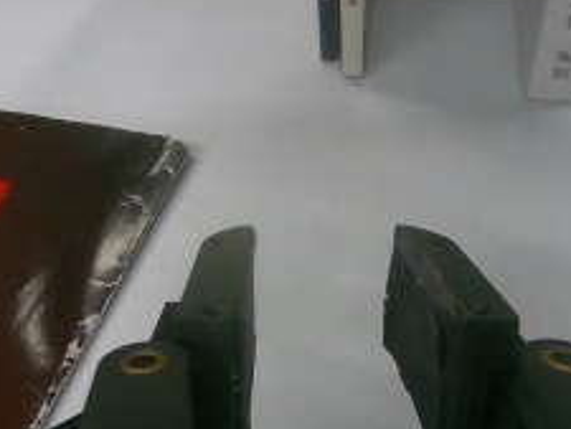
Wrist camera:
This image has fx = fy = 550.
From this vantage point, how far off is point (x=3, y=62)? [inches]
about 10.1 in
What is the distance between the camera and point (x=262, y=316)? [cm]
about 15.8 cm
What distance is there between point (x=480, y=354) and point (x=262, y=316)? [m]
about 0.093 m
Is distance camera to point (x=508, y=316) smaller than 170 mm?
yes
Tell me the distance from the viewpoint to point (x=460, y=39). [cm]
about 19.7 cm
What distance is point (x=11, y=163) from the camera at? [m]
about 0.216 m
